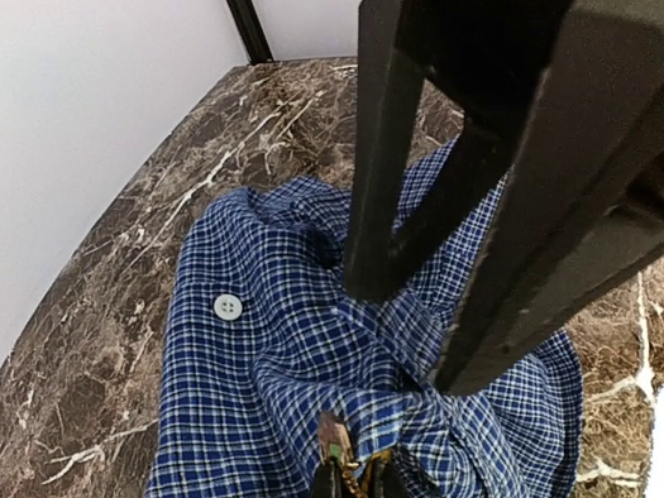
- Is the point at column 521, row 205 at a shallower depth than the point at column 638, row 367? Answer yes or no.
- yes
- Is the point at column 91, row 170 at a shallower depth than the point at column 501, row 252? Answer yes or no.
- no
- Is the point at column 22, row 148 at a shallower depth than the point at column 86, row 204? Answer yes or no.
- yes
- Tell me how far into the scene the point at column 504, row 100 sits, measured from the camera. Use cm. A rough figure will do.
- It's 12 cm away.
